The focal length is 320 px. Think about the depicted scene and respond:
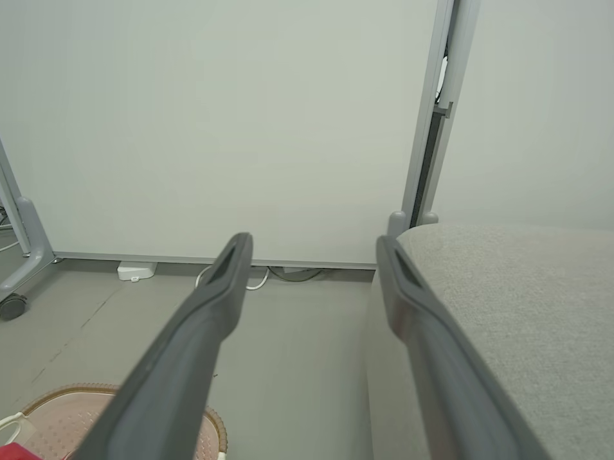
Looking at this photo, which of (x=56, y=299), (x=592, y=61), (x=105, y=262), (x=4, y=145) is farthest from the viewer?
(x=105, y=262)

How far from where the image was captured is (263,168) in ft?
2.39

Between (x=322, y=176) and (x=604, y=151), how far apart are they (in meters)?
0.64

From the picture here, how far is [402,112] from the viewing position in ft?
2.15

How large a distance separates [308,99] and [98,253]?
2.303 feet

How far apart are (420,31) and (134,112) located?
611mm

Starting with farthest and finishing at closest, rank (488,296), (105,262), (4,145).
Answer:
(105,262) → (4,145) → (488,296)

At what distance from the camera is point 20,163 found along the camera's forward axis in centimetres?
74.8

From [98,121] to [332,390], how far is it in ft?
2.48

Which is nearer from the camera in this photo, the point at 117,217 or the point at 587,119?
the point at 587,119

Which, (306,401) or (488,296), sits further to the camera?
(306,401)

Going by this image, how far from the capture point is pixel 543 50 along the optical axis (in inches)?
22.47

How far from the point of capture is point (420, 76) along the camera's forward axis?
0.62m

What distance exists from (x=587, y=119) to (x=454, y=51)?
13.17 inches

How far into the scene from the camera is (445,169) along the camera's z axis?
0.71 meters

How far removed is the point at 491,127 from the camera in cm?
65.5

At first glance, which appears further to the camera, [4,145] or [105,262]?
[105,262]

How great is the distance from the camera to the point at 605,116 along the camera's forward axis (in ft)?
2.03

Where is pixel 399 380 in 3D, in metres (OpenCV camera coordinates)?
(0.097, 0.158, 0.325)

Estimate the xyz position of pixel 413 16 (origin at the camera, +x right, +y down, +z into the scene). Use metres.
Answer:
(0.199, -0.401, 0.568)

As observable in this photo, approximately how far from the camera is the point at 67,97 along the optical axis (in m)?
0.67

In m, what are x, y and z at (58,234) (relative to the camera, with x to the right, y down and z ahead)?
(-0.667, 0.011, 0.844)

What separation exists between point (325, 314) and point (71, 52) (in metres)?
0.80
